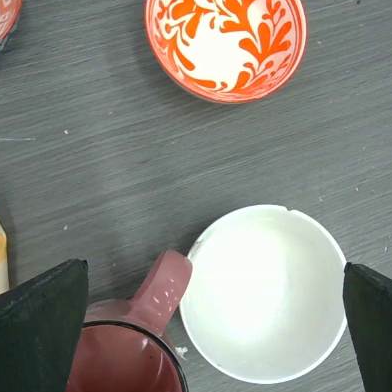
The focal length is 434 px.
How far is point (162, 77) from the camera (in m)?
0.344
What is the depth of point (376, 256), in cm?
36.4
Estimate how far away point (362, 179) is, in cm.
36.8
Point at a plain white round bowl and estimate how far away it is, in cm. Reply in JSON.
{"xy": [264, 293], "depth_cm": 33.5}
